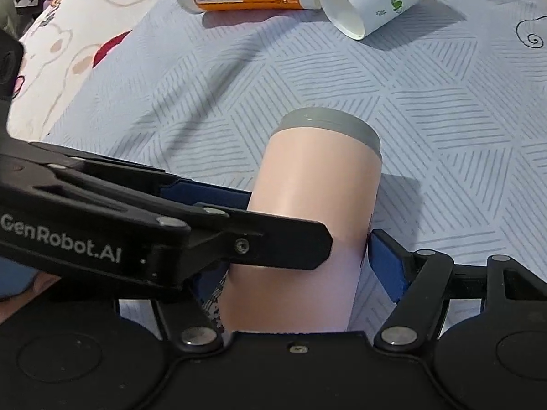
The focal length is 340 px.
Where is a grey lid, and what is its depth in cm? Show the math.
Location: (330, 119)
Opposite edges: (285, 115), (379, 139)
Apparent span = √((379 − 285)² + (139 − 115)²) = 97 px
Physical span ≈ 4.3 cm
Depth = focal length × physical span / apparent span = 340 × 4.3 / 97 = 15.1 cm
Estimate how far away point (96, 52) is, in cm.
39.6
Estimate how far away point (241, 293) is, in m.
0.121
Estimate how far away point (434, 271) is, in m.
0.084
